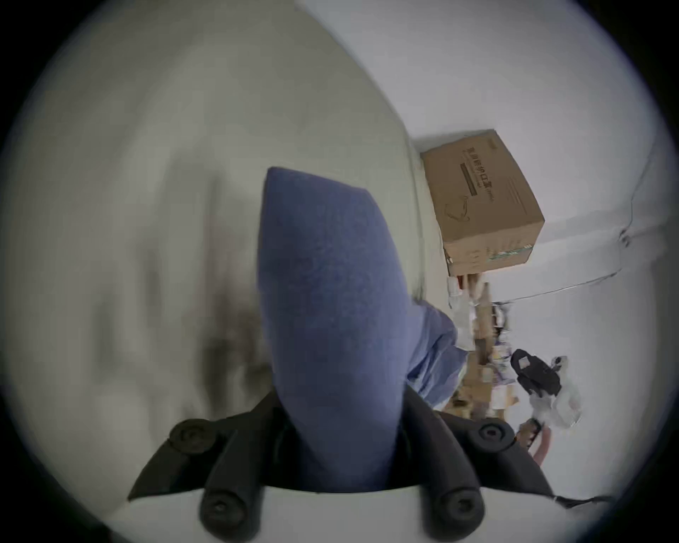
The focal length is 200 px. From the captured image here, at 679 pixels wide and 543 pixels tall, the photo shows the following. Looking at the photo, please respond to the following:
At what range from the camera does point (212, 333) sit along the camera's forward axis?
0.331 feet

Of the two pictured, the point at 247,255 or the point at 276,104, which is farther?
the point at 276,104

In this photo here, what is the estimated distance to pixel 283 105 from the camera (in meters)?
0.18

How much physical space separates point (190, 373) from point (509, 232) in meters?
1.00

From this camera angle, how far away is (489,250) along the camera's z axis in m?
0.81

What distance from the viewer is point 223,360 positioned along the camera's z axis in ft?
0.33

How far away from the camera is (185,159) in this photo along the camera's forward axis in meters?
0.10

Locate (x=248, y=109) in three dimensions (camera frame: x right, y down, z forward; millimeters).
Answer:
(-89, -159, 139)

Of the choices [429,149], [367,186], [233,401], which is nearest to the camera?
[233,401]

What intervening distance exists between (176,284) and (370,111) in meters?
0.66

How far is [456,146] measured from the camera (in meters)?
0.84

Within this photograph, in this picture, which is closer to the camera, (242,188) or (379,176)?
(242,188)

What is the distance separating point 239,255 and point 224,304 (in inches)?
1.40

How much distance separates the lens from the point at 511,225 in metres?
0.61

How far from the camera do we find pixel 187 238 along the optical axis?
0.10 metres

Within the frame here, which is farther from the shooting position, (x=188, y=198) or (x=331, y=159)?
(x=331, y=159)

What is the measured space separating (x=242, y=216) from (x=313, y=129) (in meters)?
0.18

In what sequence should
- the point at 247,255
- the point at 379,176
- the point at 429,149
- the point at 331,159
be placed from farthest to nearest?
the point at 429,149 → the point at 379,176 → the point at 331,159 → the point at 247,255

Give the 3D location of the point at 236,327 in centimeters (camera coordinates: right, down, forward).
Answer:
(-6.6, 3.5, 11.4)

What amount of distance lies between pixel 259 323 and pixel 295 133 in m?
0.20

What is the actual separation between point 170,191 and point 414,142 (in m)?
1.20

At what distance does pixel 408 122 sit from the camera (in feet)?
2.65

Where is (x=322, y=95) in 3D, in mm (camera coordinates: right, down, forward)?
(-31, -310, 263)
